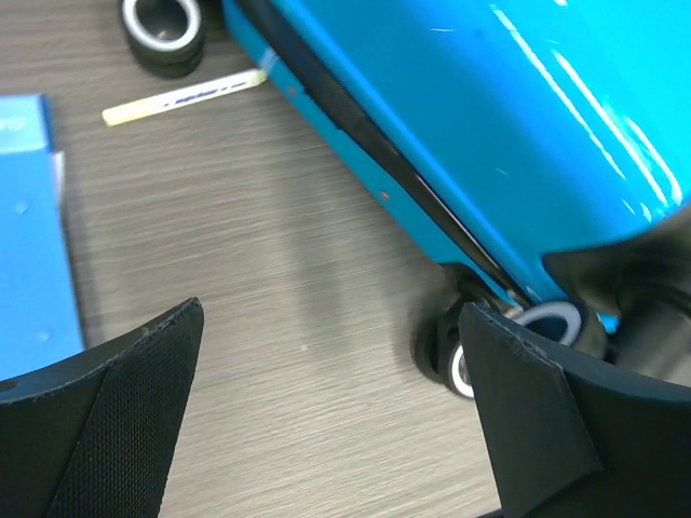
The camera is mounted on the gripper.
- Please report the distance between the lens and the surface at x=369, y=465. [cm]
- 33.5 cm
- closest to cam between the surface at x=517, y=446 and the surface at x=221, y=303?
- the surface at x=517, y=446
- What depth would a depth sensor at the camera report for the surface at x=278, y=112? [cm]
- 34.4 cm
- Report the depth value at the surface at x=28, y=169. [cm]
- 28.4 cm
